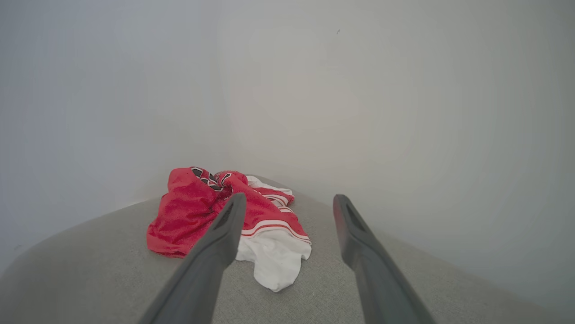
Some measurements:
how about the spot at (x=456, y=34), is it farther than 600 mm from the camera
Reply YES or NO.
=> NO
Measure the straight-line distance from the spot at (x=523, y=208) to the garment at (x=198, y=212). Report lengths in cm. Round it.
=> 52 cm
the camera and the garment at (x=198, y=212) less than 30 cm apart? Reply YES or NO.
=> NO
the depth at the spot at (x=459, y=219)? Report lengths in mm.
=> 390 mm
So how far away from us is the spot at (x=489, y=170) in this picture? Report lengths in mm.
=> 346 mm
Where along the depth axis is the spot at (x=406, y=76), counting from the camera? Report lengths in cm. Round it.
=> 39 cm
